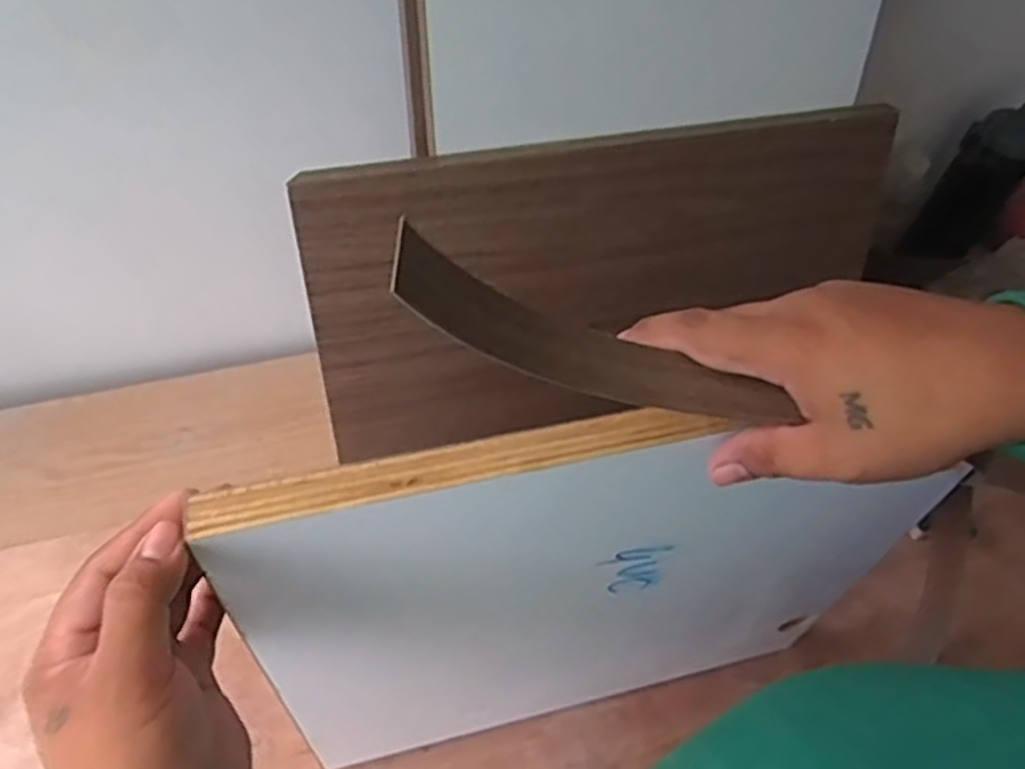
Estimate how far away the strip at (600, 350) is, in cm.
30.3
